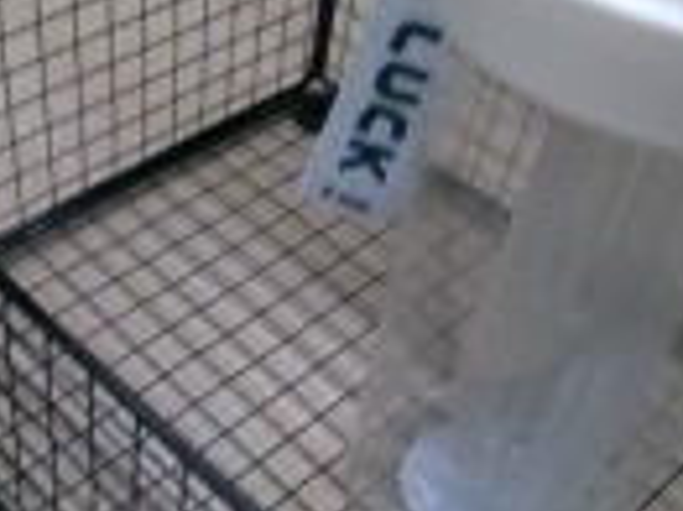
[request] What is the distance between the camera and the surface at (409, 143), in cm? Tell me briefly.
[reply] The surface at (409, 143) sits 29.1 centimetres from the camera.
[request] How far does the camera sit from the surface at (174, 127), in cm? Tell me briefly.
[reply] The range from the camera to the surface at (174, 127) is 41.8 centimetres.
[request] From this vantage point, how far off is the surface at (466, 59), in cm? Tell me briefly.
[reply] The camera sees the surface at (466, 59) at a depth of 20.3 centimetres.
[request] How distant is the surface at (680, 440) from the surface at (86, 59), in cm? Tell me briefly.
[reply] The surface at (86, 59) and the surface at (680, 440) are 28.3 centimetres apart.
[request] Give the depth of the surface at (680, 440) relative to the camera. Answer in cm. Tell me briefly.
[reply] The z-distance from the camera to the surface at (680, 440) is 24.7 centimetres.
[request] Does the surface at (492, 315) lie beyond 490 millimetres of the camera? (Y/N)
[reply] N
